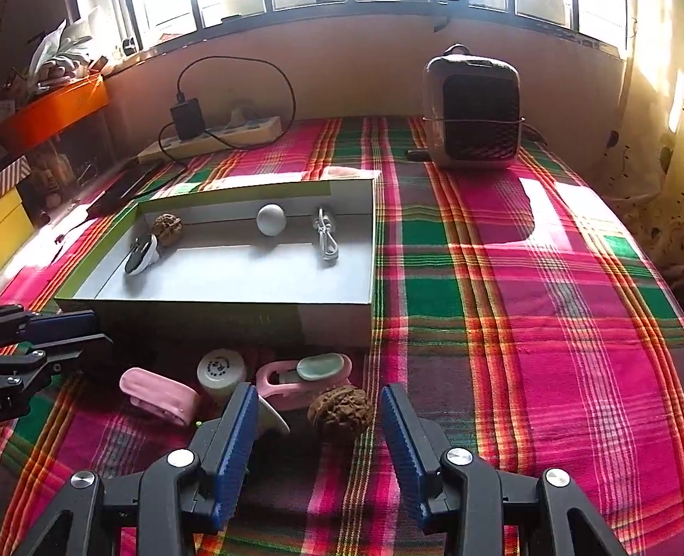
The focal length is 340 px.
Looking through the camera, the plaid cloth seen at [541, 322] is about 0.196m away.
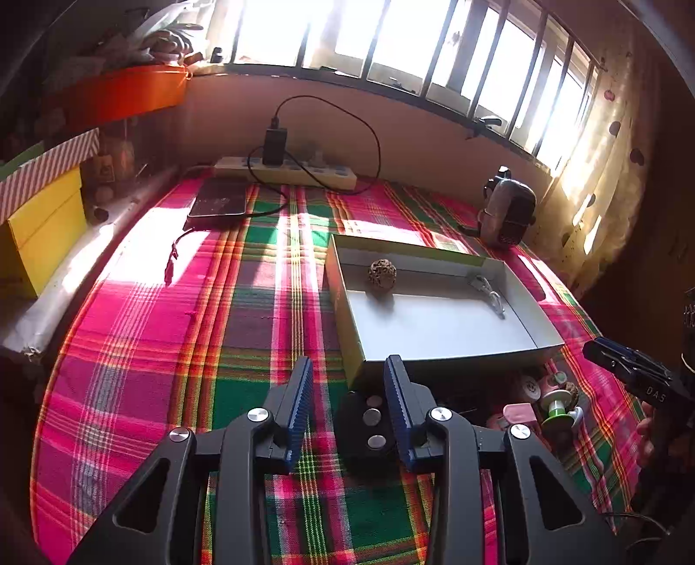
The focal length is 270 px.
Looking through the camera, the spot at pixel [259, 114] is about 0.432m away.
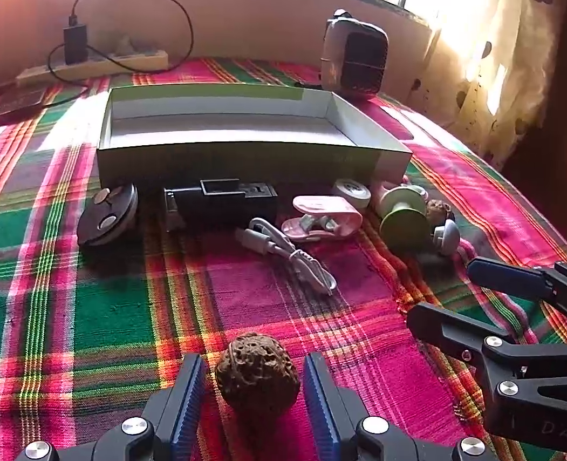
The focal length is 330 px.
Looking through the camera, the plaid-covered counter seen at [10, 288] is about 0.126m away.
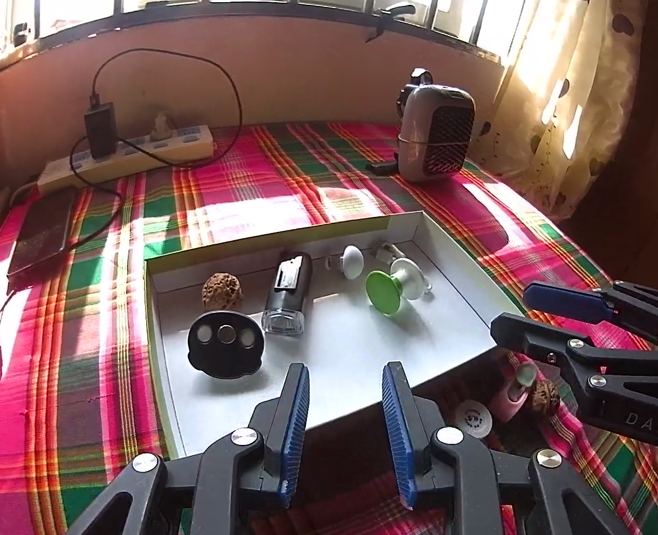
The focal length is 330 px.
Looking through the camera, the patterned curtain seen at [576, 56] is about 0.491m away.
